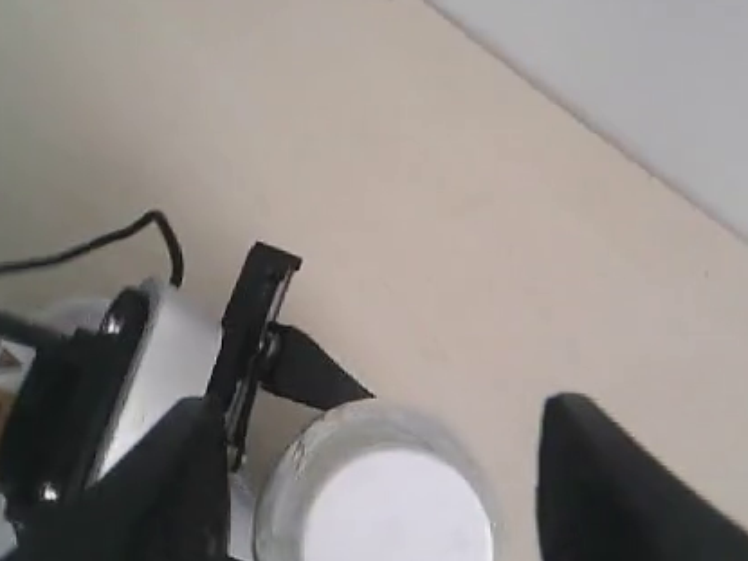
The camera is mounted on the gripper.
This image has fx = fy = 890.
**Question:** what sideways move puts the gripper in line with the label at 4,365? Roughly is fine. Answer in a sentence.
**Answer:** The TCP must translate sideways to align with the label at 4,365, by 12 cm left.

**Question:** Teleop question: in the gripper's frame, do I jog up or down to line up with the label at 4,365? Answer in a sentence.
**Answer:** In the gripper frame, pointing straight at the label at 4,365 requires the gripper to move down.

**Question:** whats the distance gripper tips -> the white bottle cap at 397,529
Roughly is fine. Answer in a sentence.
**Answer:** The gap between the jaw tips and the white bottle cap at 397,529 is about 5 cm.

